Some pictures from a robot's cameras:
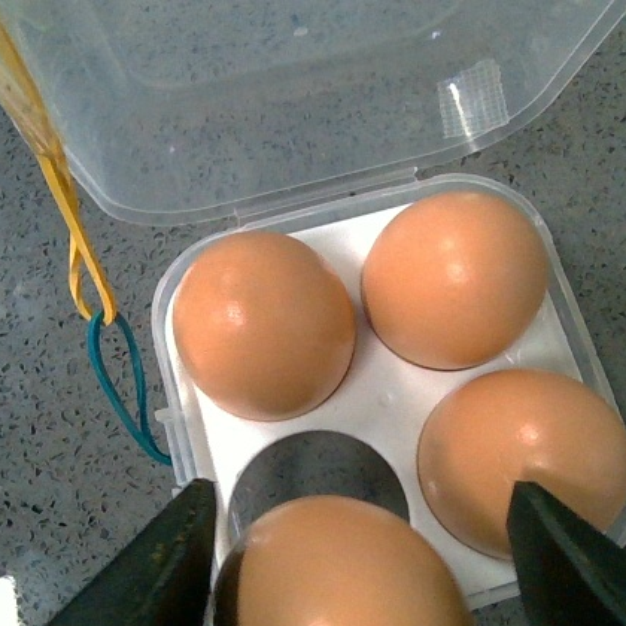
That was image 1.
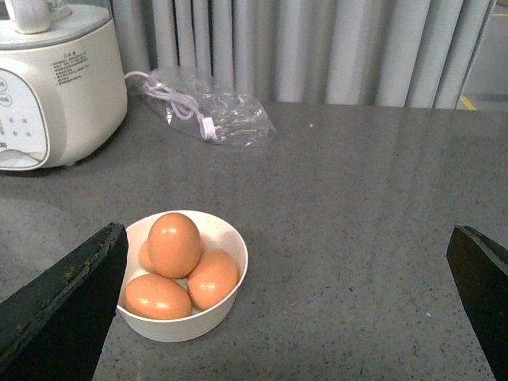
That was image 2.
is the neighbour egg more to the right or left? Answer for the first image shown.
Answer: right
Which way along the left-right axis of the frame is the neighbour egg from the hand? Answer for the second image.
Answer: left
